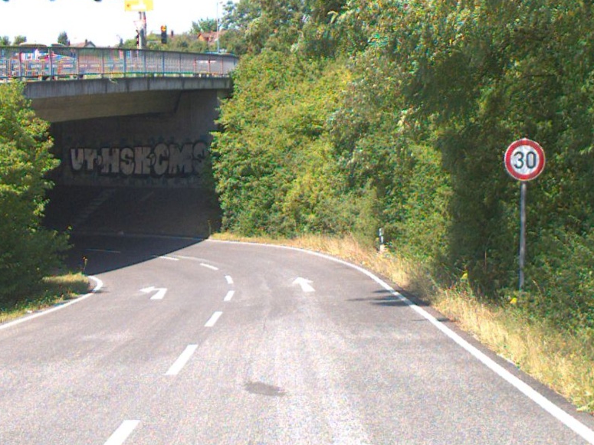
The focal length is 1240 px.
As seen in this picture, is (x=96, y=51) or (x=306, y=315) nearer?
(x=306, y=315)

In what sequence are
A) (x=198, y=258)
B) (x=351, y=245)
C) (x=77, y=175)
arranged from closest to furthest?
(x=351, y=245), (x=198, y=258), (x=77, y=175)

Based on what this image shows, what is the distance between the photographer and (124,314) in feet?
71.3

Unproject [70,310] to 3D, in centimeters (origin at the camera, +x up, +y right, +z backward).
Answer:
(-158, -427, -2320)

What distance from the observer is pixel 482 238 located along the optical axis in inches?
891

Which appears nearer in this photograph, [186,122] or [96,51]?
[96,51]

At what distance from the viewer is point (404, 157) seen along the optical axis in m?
30.7

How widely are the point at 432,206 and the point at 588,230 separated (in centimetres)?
1145

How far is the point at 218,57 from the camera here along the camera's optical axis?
57.6 m

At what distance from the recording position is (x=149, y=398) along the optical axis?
1090 centimetres

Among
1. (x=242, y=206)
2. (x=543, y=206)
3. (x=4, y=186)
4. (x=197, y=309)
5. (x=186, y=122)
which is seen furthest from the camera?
(x=186, y=122)

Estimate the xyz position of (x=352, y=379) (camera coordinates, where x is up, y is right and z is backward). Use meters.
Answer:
(-1.44, 0.53, -11.94)

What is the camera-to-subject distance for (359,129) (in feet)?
116

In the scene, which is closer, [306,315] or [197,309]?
[306,315]

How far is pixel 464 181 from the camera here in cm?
2229

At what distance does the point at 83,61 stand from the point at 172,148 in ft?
62.8

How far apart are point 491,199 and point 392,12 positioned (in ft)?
21.0

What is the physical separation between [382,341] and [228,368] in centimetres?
312

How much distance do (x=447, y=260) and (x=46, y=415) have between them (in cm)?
1615

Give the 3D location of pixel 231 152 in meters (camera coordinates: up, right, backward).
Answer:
(2.86, -2.79, -52.86)

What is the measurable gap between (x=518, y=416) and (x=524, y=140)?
9.64 meters

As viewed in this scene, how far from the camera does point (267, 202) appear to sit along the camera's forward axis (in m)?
49.0

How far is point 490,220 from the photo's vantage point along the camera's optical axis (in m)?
22.4
